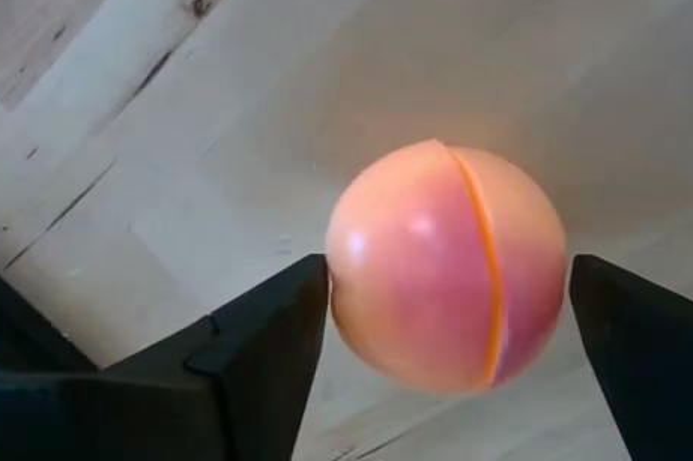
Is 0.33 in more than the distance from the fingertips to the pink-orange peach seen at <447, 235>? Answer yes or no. No
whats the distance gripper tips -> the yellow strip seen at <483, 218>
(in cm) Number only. 2
